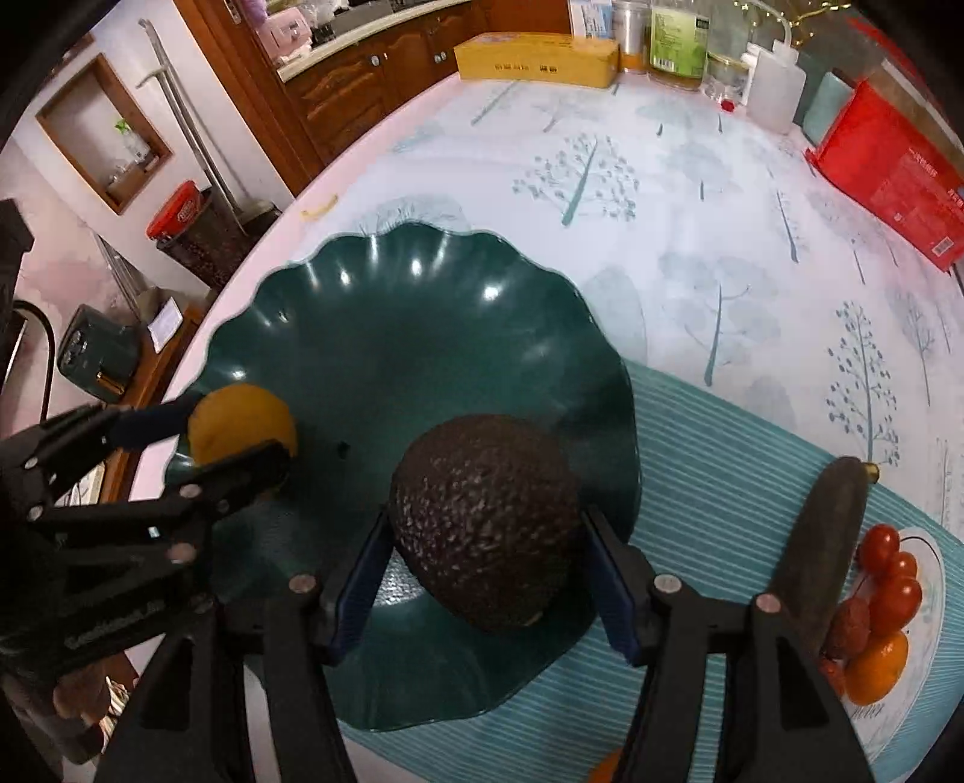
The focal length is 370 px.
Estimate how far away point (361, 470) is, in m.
0.155
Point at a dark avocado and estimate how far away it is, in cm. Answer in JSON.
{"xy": [485, 530], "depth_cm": 8.5}
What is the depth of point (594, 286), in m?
0.178
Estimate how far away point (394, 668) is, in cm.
11.9
